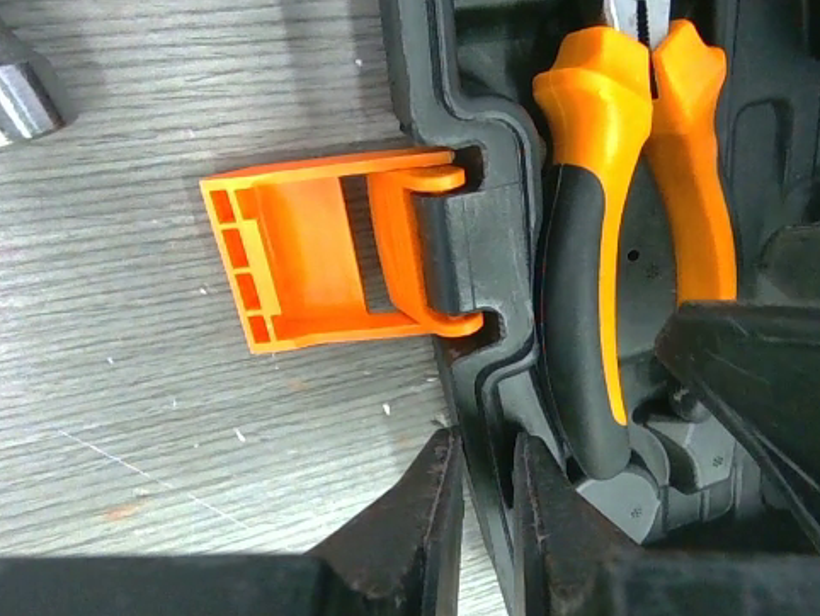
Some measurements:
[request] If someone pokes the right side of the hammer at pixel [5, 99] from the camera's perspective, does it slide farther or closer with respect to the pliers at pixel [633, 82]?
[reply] Farther.
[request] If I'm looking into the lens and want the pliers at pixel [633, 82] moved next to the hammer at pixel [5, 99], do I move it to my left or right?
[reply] Right.
